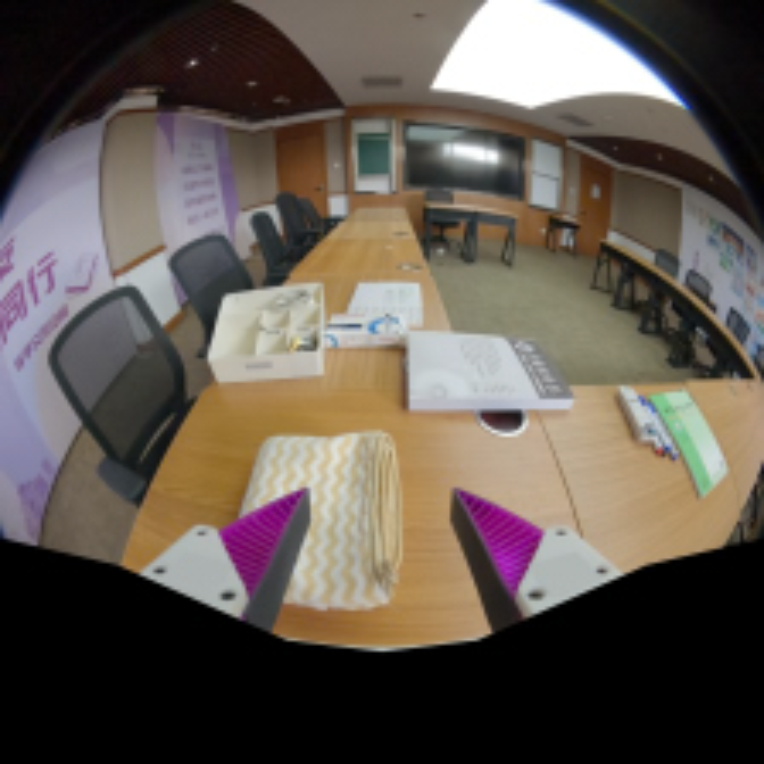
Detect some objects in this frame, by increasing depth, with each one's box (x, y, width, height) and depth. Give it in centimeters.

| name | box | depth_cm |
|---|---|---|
| folded striped cloth | [239, 433, 163, 178] | 21.9 |
| thick white book | [406, 331, 167, 78] | 48.6 |
| white storage box | [208, 283, 116, 99] | 55.6 |
| black mesh chair | [171, 235, 85, 123] | 111.2 |
| black mesh chair | [249, 211, 44, 75] | 173.3 |
| black mesh chair | [276, 191, 45, 68] | 217.2 |
| black mesh chair | [297, 198, 47, 41] | 261.0 |
| black mesh chair | [423, 188, 37, 61] | 374.6 |
| wooden door | [576, 153, 35, 103] | 388.9 |
| wooden door | [276, 123, 51, 92] | 398.3 |
| large black television | [402, 123, 123, 75] | 409.0 |

